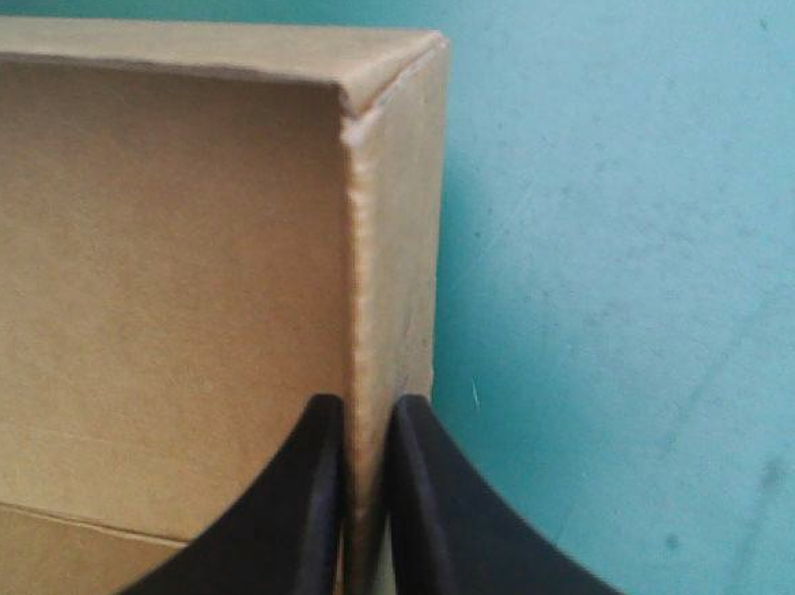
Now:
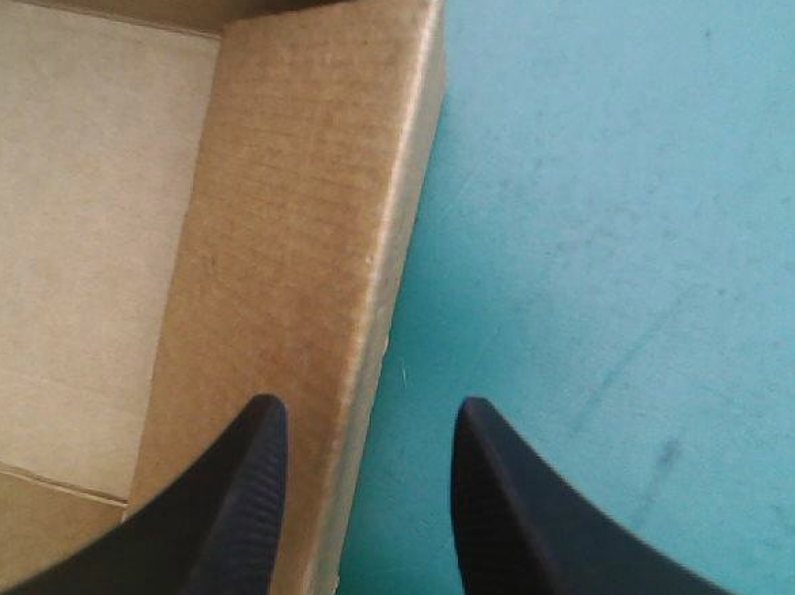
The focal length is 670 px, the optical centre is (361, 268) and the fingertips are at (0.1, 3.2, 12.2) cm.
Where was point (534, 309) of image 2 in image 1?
[609, 320]
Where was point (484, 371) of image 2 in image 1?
[561, 389]
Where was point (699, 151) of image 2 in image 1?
[768, 143]
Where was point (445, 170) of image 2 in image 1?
[502, 181]
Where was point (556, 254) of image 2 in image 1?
[627, 261]
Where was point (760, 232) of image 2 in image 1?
out of view
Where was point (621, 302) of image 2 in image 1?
[702, 308]
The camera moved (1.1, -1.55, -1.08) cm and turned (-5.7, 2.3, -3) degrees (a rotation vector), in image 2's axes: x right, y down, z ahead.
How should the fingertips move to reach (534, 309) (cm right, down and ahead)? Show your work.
In image 1: (609, 320)
Lens distortion: small
Without the rotation = (609, 320) rotated by (5.7, -2.3, 3) degrees = (577, 265)
Parallax in y = 265 - 309 = -44 px
Pixels from centre = 265 - 268 = -3 px
Depth = (focal length * move down - pixels from centre * move ahead) / parallax = (670 * (-1.55) - (-3) * (-1.08)) / (-44) = (-1038.5 - 3.24) / (-44) = -1041.74 / (-44) = 23.7 cm
Right of the camera = (x - centre x) * depth / focal length = (534 - 361) * 23.7 / 670 = 6.1 cm
Down from the camera = (y - centre y) * depth / focal length = (309 - 268) * 23.7 / 670 = 1.5 cm
From the fingertips = (right, down, depth) - fingertips = (6.1, 1.5, 23.7) - (0.1, 3.2, 12.2) = (6.0, -1.7, 11.5) cm
Is that point where the fingertips would close? no
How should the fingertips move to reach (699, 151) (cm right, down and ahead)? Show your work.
In image 1: (768, 143)
Lens distortion: small
Without the rotation = (768, 143) rotated by (5.7, -2.3, 3) degrees = (748, 97)
Parallax in y = 97 - 151 = -54 px
Pixels from centre = 97 - 268 = -171 px
Depth = (focal length * move down - pixels from centre * move ahead) / parallax = (670 * (-1.55) - (-171) * (-1.08)) / (-54) = (-1038.5 - 184.68) / (-54) = -1223.18 / (-54) = 22.7 cm
Right of the camera = (x - centre x) * depth / focal length = (699 - 361) * 22.7 / 670 = 11.5 cm
Down from the camera = (y - centre y) * depth / focal length = (151 - 268) * 22.7 / 670 = -4.0 cm
From the fingertips = (right, down, depth) - fingertips = (11.5, -4.0, 22.7) - (0.1, 3.2, 12.2) = (11.4, -7.2, 10.5) cm
Is that point where the fingertips would close? no
